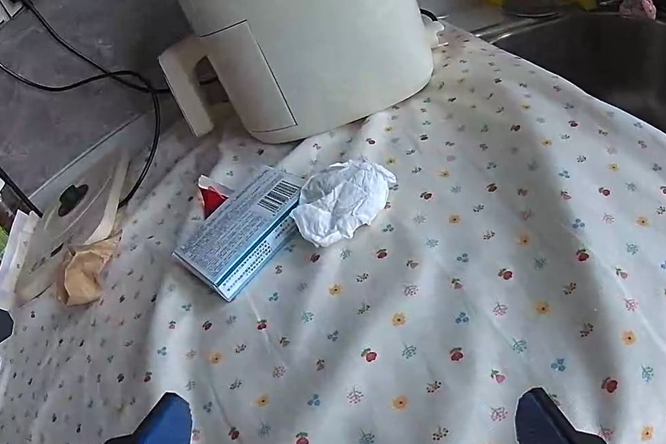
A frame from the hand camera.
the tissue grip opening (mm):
73
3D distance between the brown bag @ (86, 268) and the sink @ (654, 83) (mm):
740
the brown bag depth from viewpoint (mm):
323
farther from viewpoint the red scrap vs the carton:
red scrap
